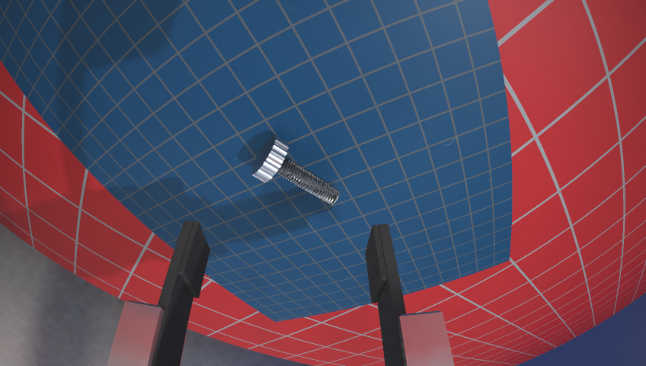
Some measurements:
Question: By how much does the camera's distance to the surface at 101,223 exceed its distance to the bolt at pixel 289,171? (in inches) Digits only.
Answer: 2.0

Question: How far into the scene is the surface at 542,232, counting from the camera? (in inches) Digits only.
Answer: 7.1

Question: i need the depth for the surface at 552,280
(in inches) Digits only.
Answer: 9.3

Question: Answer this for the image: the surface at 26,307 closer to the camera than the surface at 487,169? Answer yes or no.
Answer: No.

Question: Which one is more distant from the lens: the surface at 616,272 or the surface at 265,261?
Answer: surface at 616,272

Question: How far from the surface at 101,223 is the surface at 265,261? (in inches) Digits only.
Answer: 4.9

